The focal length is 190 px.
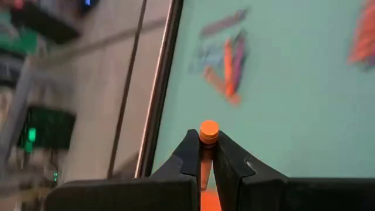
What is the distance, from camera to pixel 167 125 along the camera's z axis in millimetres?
361

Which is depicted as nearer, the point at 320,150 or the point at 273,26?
the point at 320,150

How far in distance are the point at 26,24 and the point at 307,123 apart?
140.29 inches

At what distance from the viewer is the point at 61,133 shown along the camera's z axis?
2.131 m

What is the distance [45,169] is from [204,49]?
264.2 cm

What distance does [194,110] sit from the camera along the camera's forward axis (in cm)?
33.5

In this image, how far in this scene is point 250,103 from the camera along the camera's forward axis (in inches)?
10.94

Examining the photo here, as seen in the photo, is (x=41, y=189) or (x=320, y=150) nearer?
(x=320, y=150)

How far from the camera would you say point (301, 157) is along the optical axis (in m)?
0.223

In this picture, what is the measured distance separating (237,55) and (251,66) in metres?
0.033

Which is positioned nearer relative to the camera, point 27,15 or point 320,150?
point 320,150

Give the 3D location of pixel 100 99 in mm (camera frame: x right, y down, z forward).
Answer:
(-977, -80, 2084)

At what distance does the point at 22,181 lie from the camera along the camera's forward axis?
2.156 meters

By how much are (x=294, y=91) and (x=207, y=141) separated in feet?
0.683

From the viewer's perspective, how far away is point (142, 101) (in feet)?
5.529

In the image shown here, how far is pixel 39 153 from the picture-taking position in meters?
2.293

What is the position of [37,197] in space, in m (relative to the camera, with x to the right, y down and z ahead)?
(-1.758, 1.042, 2.172)
